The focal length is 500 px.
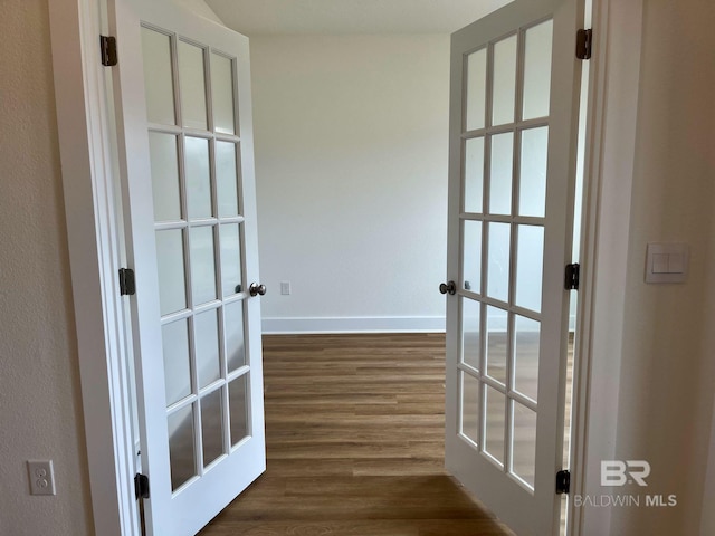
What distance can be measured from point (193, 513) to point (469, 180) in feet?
5.60

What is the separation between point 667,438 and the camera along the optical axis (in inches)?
63.6

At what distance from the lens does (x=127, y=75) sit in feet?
5.00

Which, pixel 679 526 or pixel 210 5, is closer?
pixel 679 526

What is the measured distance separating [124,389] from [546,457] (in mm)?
1445

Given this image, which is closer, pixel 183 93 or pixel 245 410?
pixel 183 93

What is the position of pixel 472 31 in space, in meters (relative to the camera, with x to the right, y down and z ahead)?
(0.45, -0.93, 1.95)

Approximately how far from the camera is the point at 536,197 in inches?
67.9

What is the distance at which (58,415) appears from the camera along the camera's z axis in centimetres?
161

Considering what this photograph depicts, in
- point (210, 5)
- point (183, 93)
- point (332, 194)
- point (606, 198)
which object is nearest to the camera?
point (606, 198)

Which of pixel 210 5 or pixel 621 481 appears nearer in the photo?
pixel 621 481

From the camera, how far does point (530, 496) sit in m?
1.81

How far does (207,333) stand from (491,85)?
1454 millimetres

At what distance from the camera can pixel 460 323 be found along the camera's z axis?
215 centimetres

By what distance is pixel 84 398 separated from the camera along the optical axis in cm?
158

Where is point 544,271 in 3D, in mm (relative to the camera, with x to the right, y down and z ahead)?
(630, 13, 1670)

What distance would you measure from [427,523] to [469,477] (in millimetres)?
271

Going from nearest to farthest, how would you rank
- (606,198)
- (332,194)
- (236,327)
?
1. (606,198)
2. (236,327)
3. (332,194)

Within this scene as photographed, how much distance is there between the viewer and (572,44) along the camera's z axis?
4.91 ft

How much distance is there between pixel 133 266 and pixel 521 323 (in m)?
1.36

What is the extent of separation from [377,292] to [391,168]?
115 cm

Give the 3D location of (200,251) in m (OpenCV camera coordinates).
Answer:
(-0.60, -0.06, 1.91)

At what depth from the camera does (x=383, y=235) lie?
15.0ft
